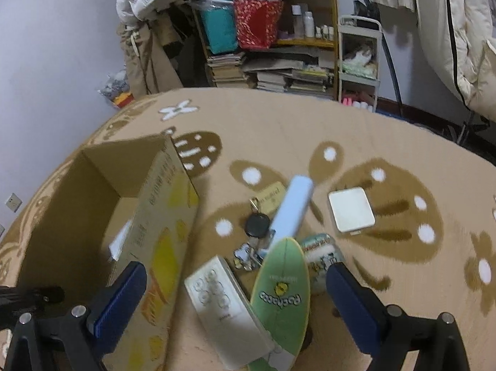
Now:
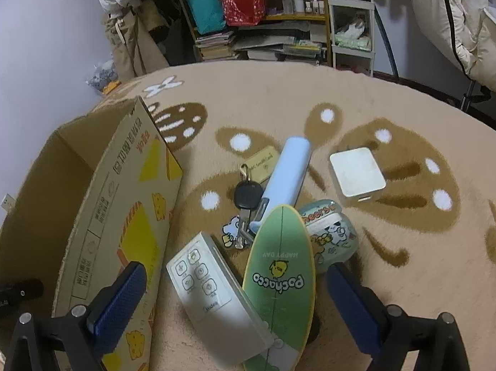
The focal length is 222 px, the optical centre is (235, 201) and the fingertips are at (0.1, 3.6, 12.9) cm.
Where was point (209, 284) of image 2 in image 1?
[223, 299]
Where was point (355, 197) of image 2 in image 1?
[348, 232]
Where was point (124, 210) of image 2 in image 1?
[155, 235]
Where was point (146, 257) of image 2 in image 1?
[169, 274]
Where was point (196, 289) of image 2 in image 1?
[211, 303]
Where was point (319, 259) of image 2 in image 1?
[314, 282]
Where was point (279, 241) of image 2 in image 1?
[282, 266]
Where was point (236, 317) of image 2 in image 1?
[244, 326]
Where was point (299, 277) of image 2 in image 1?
[297, 296]
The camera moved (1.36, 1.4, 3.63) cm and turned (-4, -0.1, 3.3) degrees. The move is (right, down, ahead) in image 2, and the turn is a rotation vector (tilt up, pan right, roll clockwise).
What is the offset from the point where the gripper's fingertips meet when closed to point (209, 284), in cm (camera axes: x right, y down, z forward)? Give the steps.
In image 1: (223, 299)
Lens distortion: small
Without the rotation = (223, 299) rotated by (4, 0.1, -3.3) degrees = (229, 282)
Parallax in x = 229 - 209 = 20 px
Pixels from centre = 229 - 235 = -6 px
Depth = (focal length * move right - pixels from centre * move ahead) / parallax = (222 * 1.36 - (-6) * 3.63) / 20 = (301.92 - (-21.78)) / 20 = 323.7 / 20 = 16.2 cm
Right of the camera ≈ -2.1 cm
Down from the camera ≈ 6.4 cm
From the fingertips = (right, down, depth) - fingertips = (-2.1, 6.4, 16.2) - (0.1, 3.6, 12.9) = (-2.2, 2.8, 3.3) cm
Between the fingers? no
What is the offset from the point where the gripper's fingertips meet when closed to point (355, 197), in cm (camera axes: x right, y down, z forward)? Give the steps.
In image 1: (348, 232)
Lens distortion: too large to triangulate
Depth by eye ≈ 17.6 cm
Right of the camera ≈ 10.6 cm
Down from the camera ≈ -0.4 cm
From the fingertips = (right, down, depth) - fingertips = (10.6, -0.4, 17.6) - (0.1, 3.6, 12.9) = (10.5, -4.0, 4.7) cm
Between the fingers? no
